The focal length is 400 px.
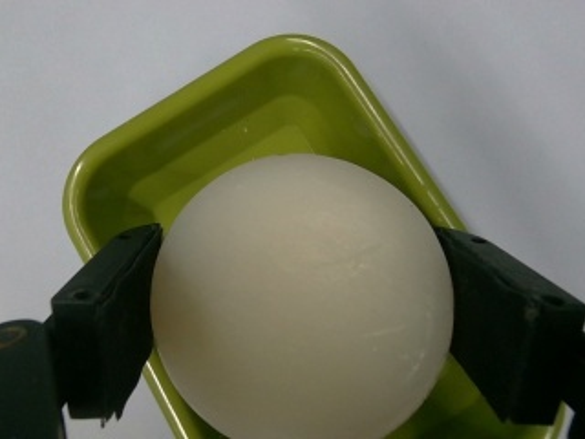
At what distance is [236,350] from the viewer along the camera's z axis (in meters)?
0.073

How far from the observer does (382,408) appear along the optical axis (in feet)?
0.235

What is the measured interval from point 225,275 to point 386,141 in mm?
59

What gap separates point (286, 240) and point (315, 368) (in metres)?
0.024

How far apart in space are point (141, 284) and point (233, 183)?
28 mm

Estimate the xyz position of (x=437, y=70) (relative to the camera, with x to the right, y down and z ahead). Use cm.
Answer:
(5.1, -5.2, 14.5)

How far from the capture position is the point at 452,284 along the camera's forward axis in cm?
8.6

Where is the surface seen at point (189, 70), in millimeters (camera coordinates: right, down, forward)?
(-39, -56, 145)

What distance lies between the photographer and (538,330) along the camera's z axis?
6.8 cm

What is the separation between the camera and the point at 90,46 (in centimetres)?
14.7

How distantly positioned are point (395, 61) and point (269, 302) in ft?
0.358

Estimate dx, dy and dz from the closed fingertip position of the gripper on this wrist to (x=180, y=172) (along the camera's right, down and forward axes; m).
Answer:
(-0.036, -0.024, 0.017)

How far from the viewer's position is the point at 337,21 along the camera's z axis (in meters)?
0.147

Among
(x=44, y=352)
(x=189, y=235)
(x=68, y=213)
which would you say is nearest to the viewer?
(x=44, y=352)

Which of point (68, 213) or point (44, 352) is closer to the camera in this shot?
point (44, 352)

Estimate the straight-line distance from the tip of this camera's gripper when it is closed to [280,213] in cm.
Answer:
3.7

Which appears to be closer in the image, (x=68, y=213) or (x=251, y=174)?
(x=251, y=174)

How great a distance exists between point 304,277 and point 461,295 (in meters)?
0.034

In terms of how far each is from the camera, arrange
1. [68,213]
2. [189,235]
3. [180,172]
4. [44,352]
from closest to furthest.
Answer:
[44,352]
[189,235]
[68,213]
[180,172]

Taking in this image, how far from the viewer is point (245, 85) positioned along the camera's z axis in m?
0.113

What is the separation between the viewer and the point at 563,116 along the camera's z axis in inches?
5.61

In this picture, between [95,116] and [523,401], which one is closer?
[523,401]

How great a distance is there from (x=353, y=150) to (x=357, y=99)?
1.9 centimetres

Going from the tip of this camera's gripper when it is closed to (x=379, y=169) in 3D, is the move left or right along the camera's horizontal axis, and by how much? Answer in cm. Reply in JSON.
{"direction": "right", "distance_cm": 2.7}

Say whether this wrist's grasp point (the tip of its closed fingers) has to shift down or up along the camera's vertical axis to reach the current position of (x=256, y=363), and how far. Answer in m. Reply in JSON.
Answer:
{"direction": "down", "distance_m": 0.018}

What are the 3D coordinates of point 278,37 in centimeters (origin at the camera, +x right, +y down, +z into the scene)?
(-0.4, -5.0, 10.9)

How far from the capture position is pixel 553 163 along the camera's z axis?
0.460 ft
